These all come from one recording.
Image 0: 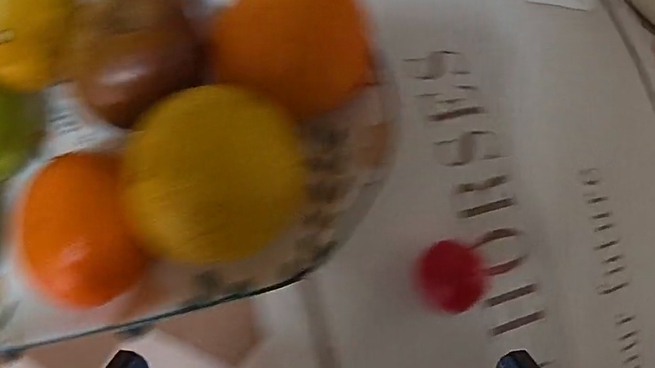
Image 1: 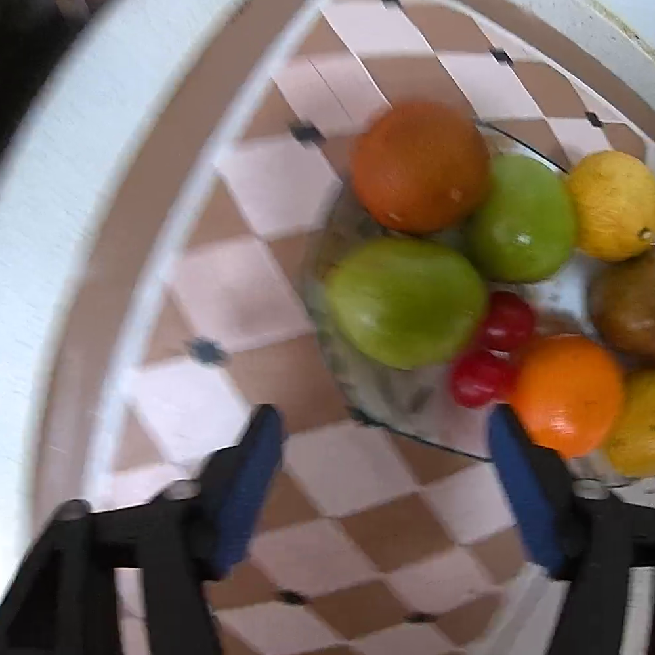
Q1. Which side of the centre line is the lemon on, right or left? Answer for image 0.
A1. left

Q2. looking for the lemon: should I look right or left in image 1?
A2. right

